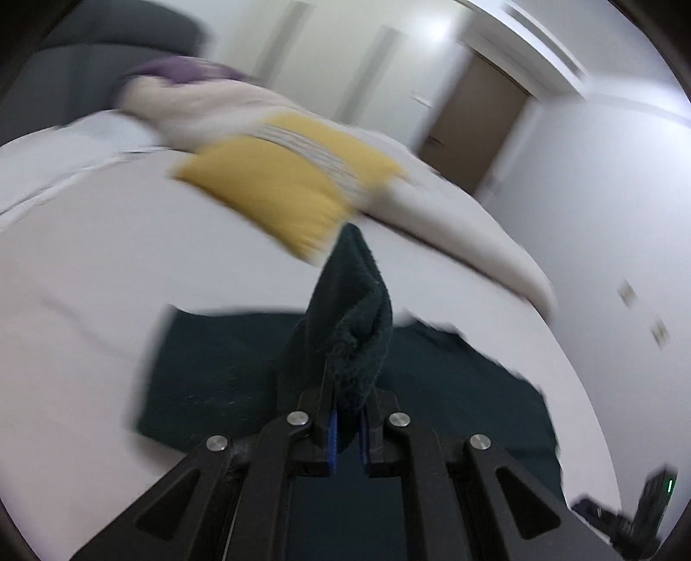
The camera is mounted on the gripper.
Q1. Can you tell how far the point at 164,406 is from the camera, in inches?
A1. 7 in.

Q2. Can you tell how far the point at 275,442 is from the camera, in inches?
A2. 3 in.

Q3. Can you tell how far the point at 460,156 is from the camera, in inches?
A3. 89 in.

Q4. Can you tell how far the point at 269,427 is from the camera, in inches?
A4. 3 in.

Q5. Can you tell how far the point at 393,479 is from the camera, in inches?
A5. 8 in.

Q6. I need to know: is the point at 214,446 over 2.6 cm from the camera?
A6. Yes.

